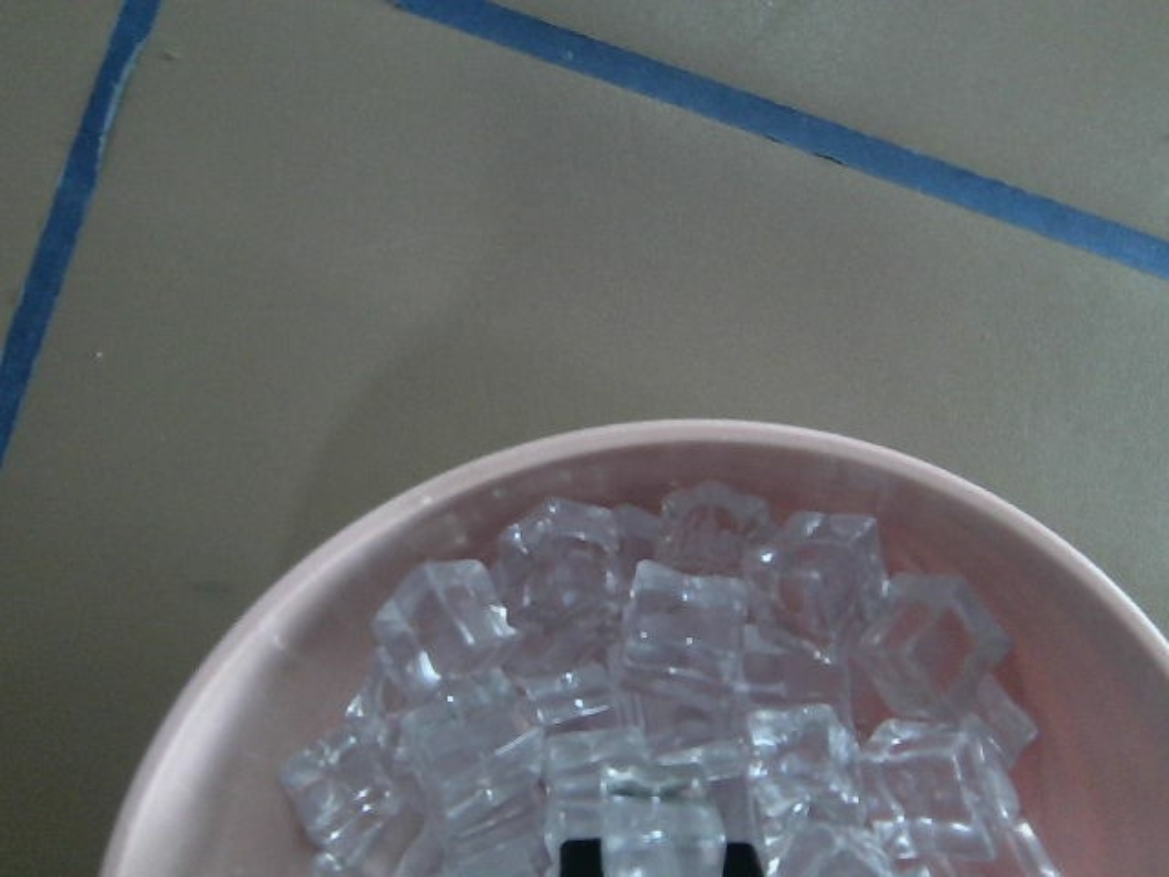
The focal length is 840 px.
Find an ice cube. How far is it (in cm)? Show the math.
Pixel: (441, 629)
Endpoints: (384, 649), (498, 596)
Span in the image = √((498 − 384)² + (649 − 596)²) = 126 px
True span ≈ 2.8 cm
Distance from the camera = focal length × true span / span in the image = 840 × 2.8 / 126 = 18.7 cm
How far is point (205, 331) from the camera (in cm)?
23.2
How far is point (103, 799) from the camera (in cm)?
23.3
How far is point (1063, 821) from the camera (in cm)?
18.3
